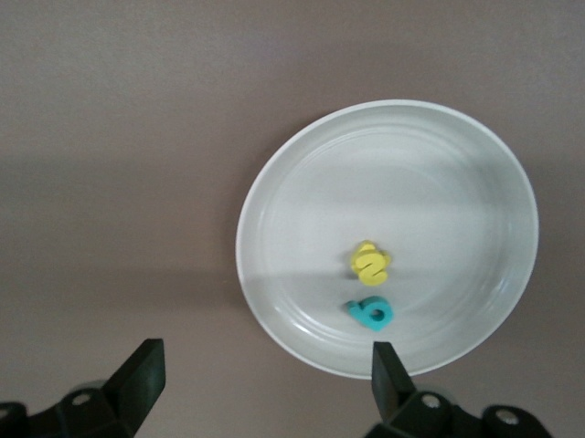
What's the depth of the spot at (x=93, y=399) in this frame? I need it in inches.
Roughly 4.2 in.
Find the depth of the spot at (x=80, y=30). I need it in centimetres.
Roughly 22.0 cm.
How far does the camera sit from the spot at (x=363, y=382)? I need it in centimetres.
Roughly 29.3 cm.
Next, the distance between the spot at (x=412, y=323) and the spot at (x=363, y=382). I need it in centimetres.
Roughly 7.0 cm.
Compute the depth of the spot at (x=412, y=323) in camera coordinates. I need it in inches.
Roughly 10.6 in.
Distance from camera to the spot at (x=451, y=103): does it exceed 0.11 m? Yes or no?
Yes.
